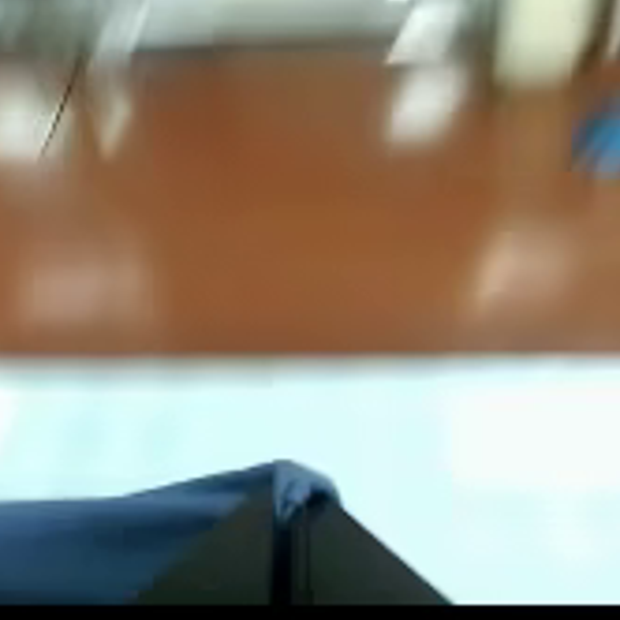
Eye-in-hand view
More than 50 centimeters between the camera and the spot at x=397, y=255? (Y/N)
Y
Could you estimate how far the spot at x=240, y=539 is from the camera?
15.4 centimeters
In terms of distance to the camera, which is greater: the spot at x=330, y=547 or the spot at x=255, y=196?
The spot at x=255, y=196
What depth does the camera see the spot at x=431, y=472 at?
71.5 centimeters
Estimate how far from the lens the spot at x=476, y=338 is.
81.2 centimeters
